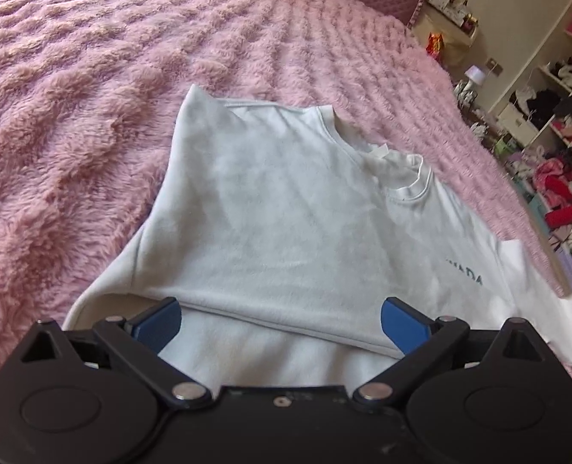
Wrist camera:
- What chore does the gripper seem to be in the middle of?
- It seems to be folding or arranging a white sweatshirt on a bed.
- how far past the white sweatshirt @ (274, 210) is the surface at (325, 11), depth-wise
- Approximately 87.1 centimetres.
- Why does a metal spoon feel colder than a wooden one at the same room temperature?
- Metal conducts heat away from your hand faster than wood does.
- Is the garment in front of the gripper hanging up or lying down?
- Lying down
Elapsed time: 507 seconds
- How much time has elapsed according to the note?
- 507 seconds
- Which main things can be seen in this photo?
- A white sweatshirt, a fluffy pink bedspread, a black gripper with blue pads, and cluttered shelves in the background are in view.
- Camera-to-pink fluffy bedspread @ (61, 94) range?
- Approximately 23.3 centimetres.
